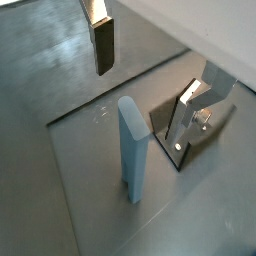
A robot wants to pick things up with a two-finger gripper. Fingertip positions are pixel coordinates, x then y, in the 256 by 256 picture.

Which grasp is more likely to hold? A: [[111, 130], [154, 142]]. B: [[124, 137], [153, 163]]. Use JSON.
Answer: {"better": "A", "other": "finger_hits_object"}

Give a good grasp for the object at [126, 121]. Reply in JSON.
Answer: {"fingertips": [[111, 125], [154, 149]]}

